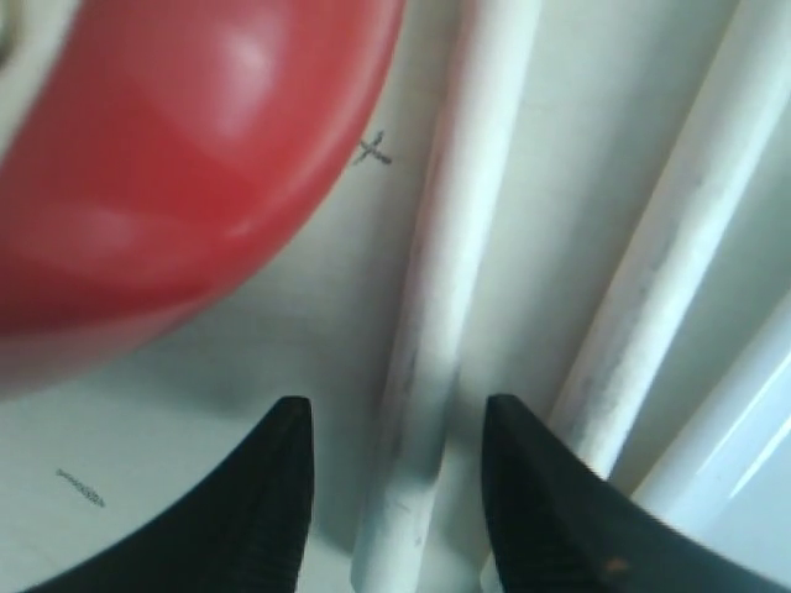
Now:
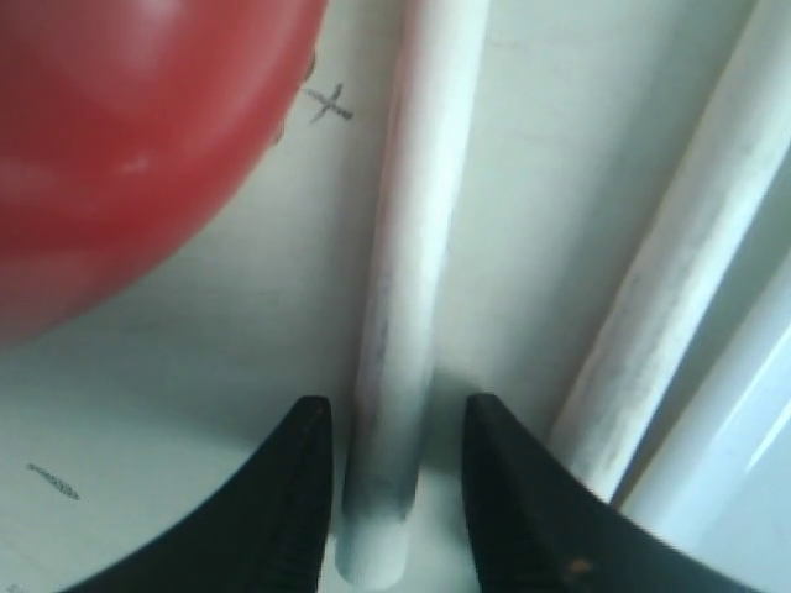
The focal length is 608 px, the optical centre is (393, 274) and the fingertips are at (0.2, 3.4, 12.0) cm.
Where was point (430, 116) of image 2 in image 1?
[466, 167]
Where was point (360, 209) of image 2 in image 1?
[391, 244]
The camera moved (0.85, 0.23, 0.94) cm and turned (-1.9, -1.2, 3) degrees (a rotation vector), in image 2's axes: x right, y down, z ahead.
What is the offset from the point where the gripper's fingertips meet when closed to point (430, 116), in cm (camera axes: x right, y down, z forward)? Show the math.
In image 1: (466, 167)
Lens distortion: small
Without the rotation = (466, 167) rotated by (1.9, 1.2, -3) degrees = (473, 142)
Parallax in x = 473 - 430 = 43 px
Pixels from centre = 473 - 393 = 80 px
Depth = (focal length * move right - pixels from centre * move ahead) / parallax = (608 * 0.85 - 80 * 0.94) / 43 = (516.8 - 75.2) / 43 = 441.6 / 43 = 10.3 cm
Right of the camera = (x - centre x) * depth / focal length = (430 - 393) * 10.3 / 608 = 0.6 cm
Down from the camera = (y - centre y) * depth / focal length = (116 - 274) * 10.3 / 608 = -2.7 cm
Offset = (right, down, depth) - fingertips = (0.6, -2.7, 10.3) - (0.2, 3.4, 12.0) = (0.4, -6.1, -1.7) cm
Would closing now pinch that exact spot? no
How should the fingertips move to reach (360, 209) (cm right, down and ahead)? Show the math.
In image 1: (391, 244)
Lens distortion: small
Without the rotation = (391, 244) rotated by (1.9, 1.2, -3) degrees = (402, 224)
Parallax in x = 402 - 360 = 42 px
Pixels from centre = 402 - 393 = 9 px
Depth = (focal length * move right - pixels from centre * move ahead) / parallax = (608 * 0.85 - 9 * 0.94) / 42 = (516.8 - 8.46) / 42 = 508.34 / 42 = 12.1 cm
Right of the camera = (x - centre x) * depth / focal length = (360 - 393) * 12.1 / 608 = -0.7 cm
Down from the camera = (y - centre y) * depth / focal length = (209 - 274) * 12.1 / 608 = -1.3 cm
Offset = (right, down, depth) - fingertips = (-0.7, -1.3, 12.1) - (0.2, 3.4, 12.0) = (-0.9, -4.7, 0.1) cm
Would closing now pinch that exact spot? no
